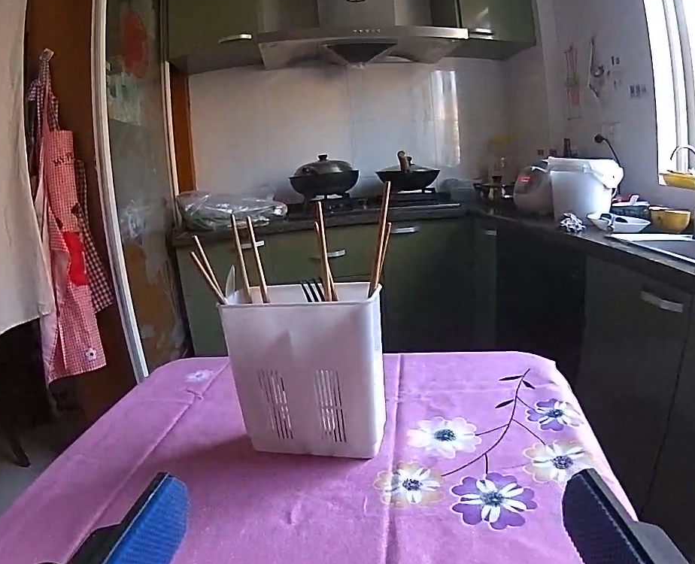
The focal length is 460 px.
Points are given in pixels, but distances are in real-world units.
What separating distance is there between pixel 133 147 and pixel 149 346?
2.400ft

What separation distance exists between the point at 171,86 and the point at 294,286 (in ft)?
6.601

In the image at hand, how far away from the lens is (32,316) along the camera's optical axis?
1.200m

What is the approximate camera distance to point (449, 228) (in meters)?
1.982

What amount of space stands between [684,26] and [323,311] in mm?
1825

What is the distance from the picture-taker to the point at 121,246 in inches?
52.04

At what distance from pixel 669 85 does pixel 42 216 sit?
2.196 m

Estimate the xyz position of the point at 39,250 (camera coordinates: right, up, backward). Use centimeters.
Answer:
(-93.2, 13.0, -118.4)

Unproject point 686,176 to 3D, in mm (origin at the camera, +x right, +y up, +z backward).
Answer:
(1135, 411, -1246)

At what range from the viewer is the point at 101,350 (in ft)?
4.319

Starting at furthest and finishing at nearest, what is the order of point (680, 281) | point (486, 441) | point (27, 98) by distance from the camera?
1. point (27, 98)
2. point (680, 281)
3. point (486, 441)

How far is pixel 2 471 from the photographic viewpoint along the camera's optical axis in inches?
60.29

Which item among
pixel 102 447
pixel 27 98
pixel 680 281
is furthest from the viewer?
pixel 27 98

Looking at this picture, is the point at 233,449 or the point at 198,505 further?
the point at 233,449

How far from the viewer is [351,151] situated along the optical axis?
7.836ft

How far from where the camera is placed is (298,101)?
2.316 metres

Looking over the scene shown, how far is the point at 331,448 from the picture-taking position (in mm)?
423

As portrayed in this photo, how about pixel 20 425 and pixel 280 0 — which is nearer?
pixel 20 425

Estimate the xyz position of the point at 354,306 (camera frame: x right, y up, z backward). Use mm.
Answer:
(6, -20, -377)

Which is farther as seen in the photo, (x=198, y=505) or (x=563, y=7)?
(x=563, y=7)

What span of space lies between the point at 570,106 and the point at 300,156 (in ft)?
4.486

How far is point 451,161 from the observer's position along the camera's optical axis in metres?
2.468

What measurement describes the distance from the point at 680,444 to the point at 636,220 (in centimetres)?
72.2
